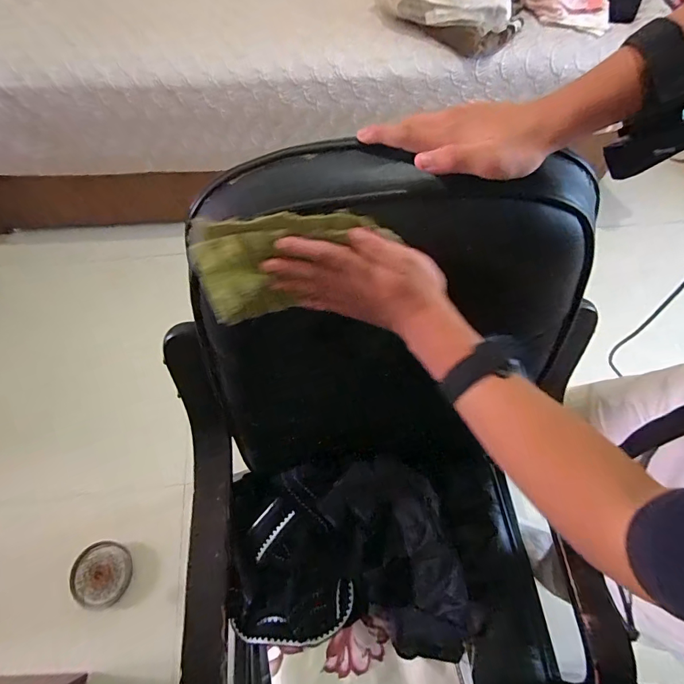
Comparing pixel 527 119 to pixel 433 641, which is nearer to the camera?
pixel 527 119

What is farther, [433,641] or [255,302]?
[433,641]

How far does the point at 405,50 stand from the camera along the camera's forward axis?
1.045 m

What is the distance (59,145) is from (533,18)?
1277 millimetres

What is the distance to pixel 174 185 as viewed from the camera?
137.7 centimetres

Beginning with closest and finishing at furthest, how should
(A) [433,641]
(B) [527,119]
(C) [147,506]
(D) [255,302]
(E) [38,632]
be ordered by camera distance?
(B) [527,119] → (D) [255,302] → (A) [433,641] → (E) [38,632] → (C) [147,506]

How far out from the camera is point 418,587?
58.4cm

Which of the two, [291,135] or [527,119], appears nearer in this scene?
[527,119]

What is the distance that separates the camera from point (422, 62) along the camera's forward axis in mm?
1057

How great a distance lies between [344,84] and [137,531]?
1.283 metres

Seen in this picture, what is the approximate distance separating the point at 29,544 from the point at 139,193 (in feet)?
3.435

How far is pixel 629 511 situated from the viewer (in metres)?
0.273

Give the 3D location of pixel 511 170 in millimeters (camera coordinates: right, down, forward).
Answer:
(131, -133, 322)

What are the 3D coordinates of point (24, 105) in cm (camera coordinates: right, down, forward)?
(-76.5, -57.1, 100.4)

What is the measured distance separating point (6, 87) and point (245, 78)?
559 mm

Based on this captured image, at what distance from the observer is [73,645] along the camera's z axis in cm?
92.2

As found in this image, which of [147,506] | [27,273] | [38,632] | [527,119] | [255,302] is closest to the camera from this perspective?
[527,119]

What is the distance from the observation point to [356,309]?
39.6cm

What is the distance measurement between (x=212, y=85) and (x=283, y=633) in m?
1.177

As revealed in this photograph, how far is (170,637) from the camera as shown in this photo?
3.072 ft

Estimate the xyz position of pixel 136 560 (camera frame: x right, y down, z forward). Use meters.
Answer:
(-0.519, 0.554, 1.054)

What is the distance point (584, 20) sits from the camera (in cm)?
107.5

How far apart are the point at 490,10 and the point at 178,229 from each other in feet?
3.575
